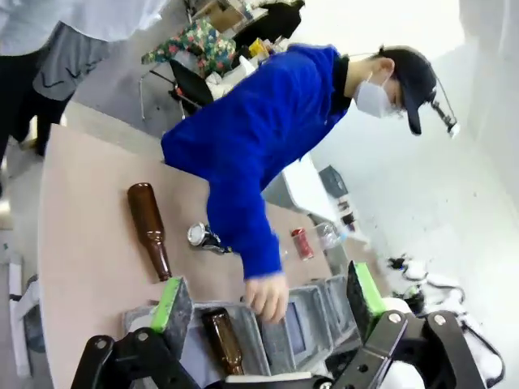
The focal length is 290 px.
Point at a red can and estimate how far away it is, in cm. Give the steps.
Position in the image: (305, 251)
Opposite edges: (296, 228), (308, 259)
Span in pixels = √((308 − 296)² + (259 − 228)²) = 33 px
Physical span ≈ 12.6 cm
Depth = focal length × physical span / span in pixels = 290 × 12.6 / 33 = 110.7 cm
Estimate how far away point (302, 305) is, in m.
0.878
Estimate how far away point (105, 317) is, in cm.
40.0
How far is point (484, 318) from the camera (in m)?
2.493
